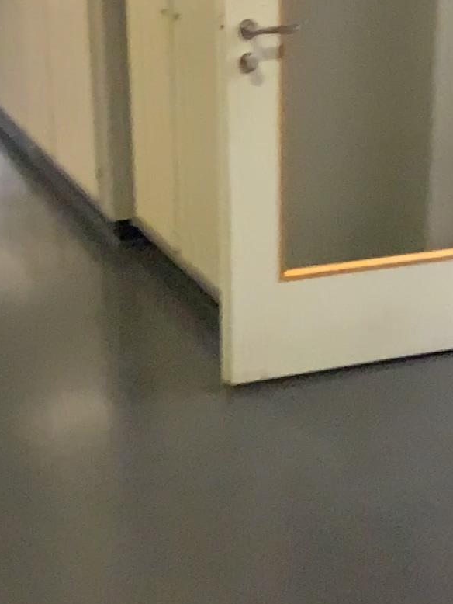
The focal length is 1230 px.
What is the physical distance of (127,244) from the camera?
447 centimetres

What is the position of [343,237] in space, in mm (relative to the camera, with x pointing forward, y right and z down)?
(3731, 353, -193)

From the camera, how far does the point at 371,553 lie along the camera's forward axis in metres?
2.65

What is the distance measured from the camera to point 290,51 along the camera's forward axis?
138 inches

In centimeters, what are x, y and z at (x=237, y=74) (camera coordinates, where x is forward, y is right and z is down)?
(309, 3, -57)

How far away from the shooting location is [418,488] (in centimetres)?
291

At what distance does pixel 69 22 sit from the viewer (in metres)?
4.54

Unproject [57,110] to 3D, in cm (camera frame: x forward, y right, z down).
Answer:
(485, -67, -76)

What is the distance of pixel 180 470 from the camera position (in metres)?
3.00

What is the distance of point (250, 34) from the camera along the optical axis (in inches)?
121

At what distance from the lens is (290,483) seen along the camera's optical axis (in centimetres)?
294

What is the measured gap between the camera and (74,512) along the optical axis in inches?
111
